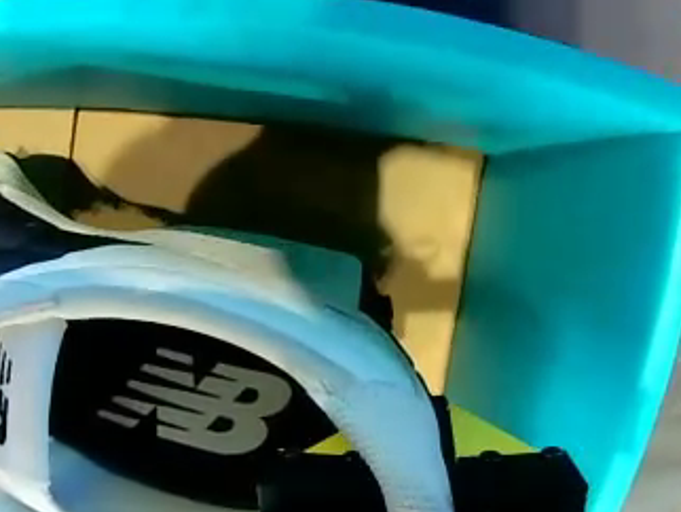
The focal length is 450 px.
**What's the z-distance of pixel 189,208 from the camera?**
around 20.3 cm

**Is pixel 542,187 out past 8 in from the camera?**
no

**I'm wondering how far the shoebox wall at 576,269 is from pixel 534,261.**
around 2.9 cm

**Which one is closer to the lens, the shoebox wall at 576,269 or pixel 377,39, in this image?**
pixel 377,39

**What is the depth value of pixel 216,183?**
around 20.2 cm

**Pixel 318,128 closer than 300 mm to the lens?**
yes

